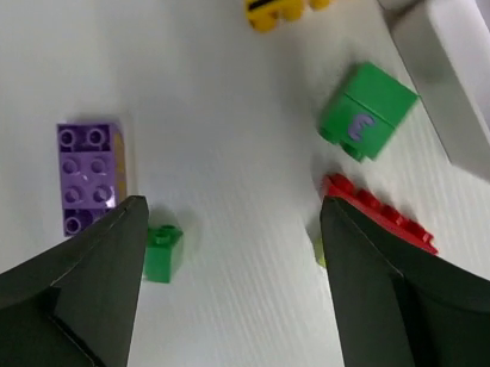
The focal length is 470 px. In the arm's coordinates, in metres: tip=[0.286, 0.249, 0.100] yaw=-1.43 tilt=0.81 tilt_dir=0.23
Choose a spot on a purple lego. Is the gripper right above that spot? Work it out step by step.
Purple lego: pixel (92, 148)
Where the gripper would land: (254, 167)
Gap right in the picture: about -0.087 m
Gap up in the picture: about 0.012 m
Picture right, in the arm's axes = (cos(yaw), sin(yaw)) = (cos(-1.43), sin(-1.43)) = (0.140, -0.990)
Picture up, in the arm's axes = (-sin(yaw), cos(yaw)) = (0.990, 0.140)
Move = gap right * picture right + gap up * picture up = -0.087 * (0.140, -0.990) + 0.012 * (0.990, 0.140) = (0.000, 0.088) m
Goal = tip + move = (0.286, 0.249) + (0.000, 0.088) = (0.286, 0.337) m
Length of the move = sqrt(0.000^2 + 0.088^2) = 0.088 m
Lined up (within 0.02 m)? 0.088 >= 0.02, so no
